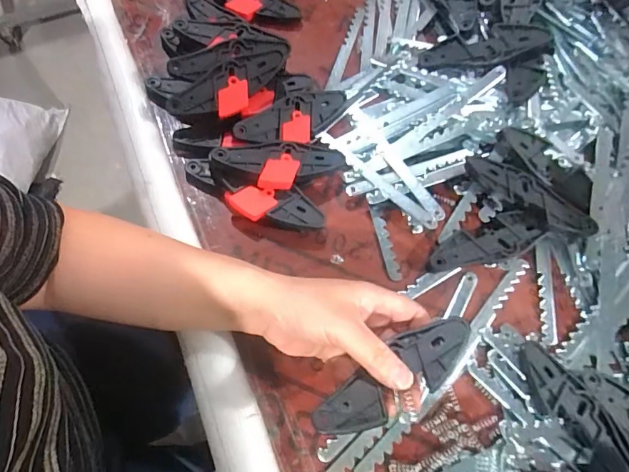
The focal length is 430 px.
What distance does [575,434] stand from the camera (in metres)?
0.376

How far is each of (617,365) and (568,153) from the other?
203 millimetres

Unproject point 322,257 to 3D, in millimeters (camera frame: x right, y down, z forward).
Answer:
(5, 19, 415)

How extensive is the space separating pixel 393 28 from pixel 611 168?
10.94 inches

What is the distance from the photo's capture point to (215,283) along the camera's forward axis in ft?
1.064

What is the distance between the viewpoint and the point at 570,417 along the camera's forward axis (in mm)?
379

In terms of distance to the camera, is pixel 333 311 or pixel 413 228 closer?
pixel 333 311

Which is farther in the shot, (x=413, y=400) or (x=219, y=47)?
(x=219, y=47)

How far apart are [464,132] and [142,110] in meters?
0.334

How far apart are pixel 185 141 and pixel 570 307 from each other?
1.300ft

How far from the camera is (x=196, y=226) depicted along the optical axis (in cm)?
40.2

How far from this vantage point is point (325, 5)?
20.33 inches

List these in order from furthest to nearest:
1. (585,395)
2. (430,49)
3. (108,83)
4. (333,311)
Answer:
(430,49)
(108,83)
(585,395)
(333,311)

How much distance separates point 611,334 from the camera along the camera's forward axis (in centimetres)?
41.7

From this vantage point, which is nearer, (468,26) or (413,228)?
(413,228)

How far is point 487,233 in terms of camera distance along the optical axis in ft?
1.413

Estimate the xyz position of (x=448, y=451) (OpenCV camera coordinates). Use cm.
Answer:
(10.3, 16.9, 37.4)

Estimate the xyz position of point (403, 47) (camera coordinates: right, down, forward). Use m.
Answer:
(0.101, -0.223, 0.502)

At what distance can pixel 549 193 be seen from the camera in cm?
43.6

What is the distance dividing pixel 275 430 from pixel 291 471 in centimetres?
3.1

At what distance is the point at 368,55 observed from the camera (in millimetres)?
494

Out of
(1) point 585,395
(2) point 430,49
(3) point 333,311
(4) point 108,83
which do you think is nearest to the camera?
(3) point 333,311

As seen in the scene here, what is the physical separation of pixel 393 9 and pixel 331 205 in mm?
289
